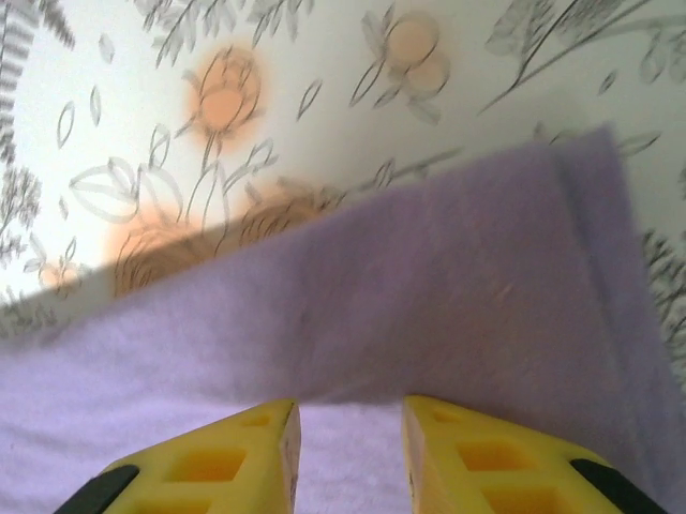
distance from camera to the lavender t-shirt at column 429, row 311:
8.8 centimeters
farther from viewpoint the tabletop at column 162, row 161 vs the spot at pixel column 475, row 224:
the tabletop at column 162, row 161
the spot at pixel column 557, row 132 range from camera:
7.7 centimeters
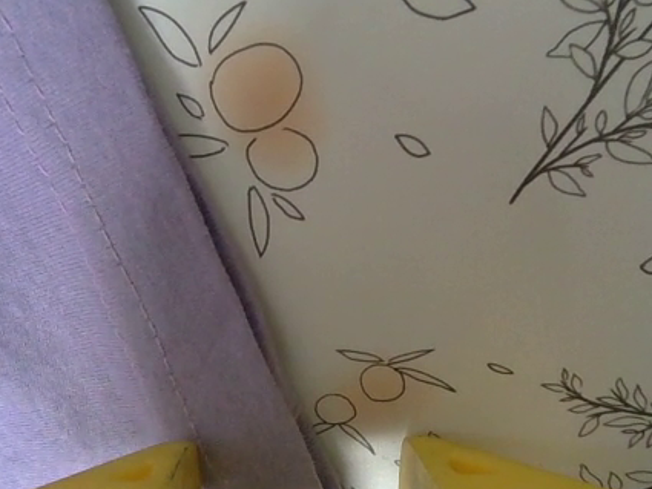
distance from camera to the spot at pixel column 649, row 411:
8.4 centimeters
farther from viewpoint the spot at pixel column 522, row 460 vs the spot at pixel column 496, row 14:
the spot at pixel column 522, row 460
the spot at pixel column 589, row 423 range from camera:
8.6 centimeters
